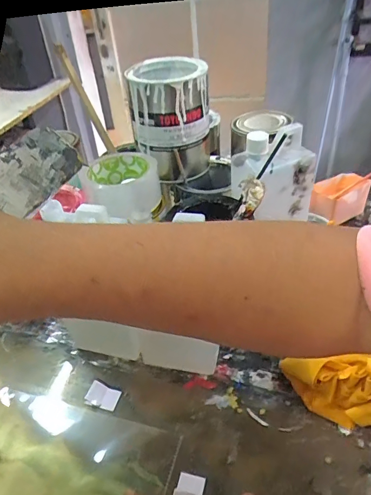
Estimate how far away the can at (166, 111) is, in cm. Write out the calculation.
Opposite edges: (172, 56), (172, 147)
True size ~ 12.3 cm
Size in pixels = 147 - 56 = 91 px
Focal length ~ 390 px
Distance = focal length * true size / size in pixels = 390 * 12.3 / 91 = 52.7 cm
